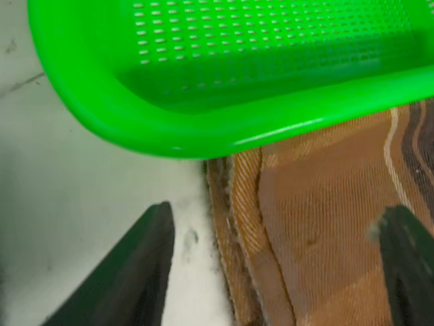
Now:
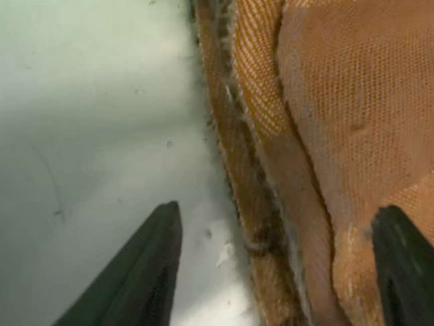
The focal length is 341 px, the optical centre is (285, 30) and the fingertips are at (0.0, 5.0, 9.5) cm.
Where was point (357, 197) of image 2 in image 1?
[312, 294]
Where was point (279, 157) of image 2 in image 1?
[260, 267]
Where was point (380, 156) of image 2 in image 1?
[328, 263]
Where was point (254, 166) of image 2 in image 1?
[244, 273]
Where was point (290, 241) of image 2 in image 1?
[267, 325]
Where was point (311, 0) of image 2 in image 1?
[277, 163]
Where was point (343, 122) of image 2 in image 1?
[302, 239]
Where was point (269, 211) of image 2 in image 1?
[254, 307]
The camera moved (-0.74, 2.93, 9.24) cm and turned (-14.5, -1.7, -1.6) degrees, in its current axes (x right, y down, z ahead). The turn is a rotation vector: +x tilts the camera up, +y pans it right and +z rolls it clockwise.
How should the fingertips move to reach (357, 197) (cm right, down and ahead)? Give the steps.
Same point in image 1: (312, 294)
Lens distortion: small
Corrected for the turn = (312, 294) rotated by (14.5, 1.7, 1.6) degrees = (312, 178)
Parallax in x = 312 − 357 = -45 px
Pixels from centre = 312 − 285 = 27 px
Depth = (focal length × move right − pixels from centre × move ahead) ÷ parallax = (341 × (-0.74) − 27 × 9.24) ÷ (-45) = (-252.34 − 249.48) ÷ (-45) = -501.82 ÷ (-45) = 11.2 cm
Right of the camera ≈ 2.4 cm
Down from the camera ≈ 5.1 cm
Offset = (right, down, depth) − fingertips = (2.4, 5.1, 11.2) − (0.0, 5.0, 9.5) = (2.4, 0.1, 1.7) cm
Would closing now pinch that exact spot? maybe
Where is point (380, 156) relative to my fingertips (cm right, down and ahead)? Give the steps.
Same point in image 1: (328, 263)
Lens distortion: small
Corrected for the turn = (328, 263) rotated by (14.5, 1.7, 1.6) degrees = (328, 155)
Parallax in x = 328 − 380 = -52 px
Pixels from centre = 328 − 285 = 43 px
Depth = (focal length × move right − pixels from centre × move ahead) ÷ parallax = (341 × (-0.74) − 43 × 9.24) ÷ (-52) = (-252.34 − 397.32) ÷ (-52) = -649.66 ÷ (-52) = 12.5 cm
Right of the camera ≈ 3.5 cm
Down from the camera ≈ 4.3 cm
Offset = (right, down, depth) − fingertips = (3.5, 4.3, 12.5) − (0.0, 5.0, 9.5) = (3.5, -0.7, 3.0) cm
Would closing now pinch that exact spot? no
